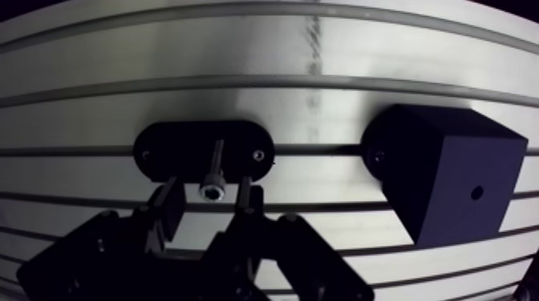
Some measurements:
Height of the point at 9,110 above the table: 0 in
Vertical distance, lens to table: 8 in
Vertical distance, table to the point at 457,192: 3 in
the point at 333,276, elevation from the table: 5 in
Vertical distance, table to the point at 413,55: 0 in
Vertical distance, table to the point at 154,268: 5 in
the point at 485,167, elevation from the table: 3 in
